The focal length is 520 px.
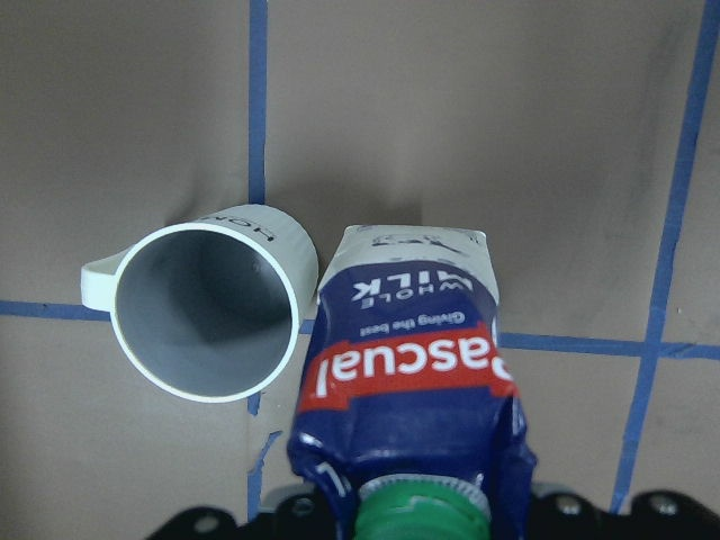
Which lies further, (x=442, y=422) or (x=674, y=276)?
(x=674, y=276)

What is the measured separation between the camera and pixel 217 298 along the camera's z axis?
1.069 ft

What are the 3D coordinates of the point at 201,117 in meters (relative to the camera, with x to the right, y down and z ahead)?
(-0.092, -0.088, 0.301)

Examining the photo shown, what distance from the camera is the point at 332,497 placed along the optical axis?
11.6 cm

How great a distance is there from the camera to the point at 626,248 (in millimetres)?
304

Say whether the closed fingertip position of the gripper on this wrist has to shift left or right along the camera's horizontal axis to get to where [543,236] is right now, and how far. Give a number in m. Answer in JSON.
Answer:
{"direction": "right", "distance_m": 0.094}

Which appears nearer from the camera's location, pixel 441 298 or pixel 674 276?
pixel 441 298

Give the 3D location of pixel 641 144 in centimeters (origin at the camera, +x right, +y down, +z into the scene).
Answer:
(15.5, -7.0, 29.0)

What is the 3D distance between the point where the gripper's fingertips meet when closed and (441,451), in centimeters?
3.8

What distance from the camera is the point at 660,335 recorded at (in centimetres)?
31.6

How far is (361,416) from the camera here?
0.430ft

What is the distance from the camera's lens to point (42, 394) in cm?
35.3

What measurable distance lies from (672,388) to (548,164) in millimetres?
161

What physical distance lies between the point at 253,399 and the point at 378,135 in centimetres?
18.7

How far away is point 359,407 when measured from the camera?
13.2cm

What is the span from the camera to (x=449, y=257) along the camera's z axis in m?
0.190

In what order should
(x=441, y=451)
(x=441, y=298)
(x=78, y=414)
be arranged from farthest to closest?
1. (x=78, y=414)
2. (x=441, y=298)
3. (x=441, y=451)

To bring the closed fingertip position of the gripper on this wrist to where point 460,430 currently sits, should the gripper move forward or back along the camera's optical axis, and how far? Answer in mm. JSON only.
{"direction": "back", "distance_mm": 33}

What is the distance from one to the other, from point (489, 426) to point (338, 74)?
224 millimetres

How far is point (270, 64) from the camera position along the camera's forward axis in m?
0.292

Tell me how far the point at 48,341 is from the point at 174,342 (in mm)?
133

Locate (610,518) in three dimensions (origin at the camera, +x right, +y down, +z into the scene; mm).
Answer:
(50, 50, 104)

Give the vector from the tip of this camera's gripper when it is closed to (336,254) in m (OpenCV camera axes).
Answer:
(-0.022, -0.064, 0.052)

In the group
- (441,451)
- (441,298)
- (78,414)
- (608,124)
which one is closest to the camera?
(441,451)

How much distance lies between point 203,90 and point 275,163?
5.7 cm

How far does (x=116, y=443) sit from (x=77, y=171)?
0.603ft
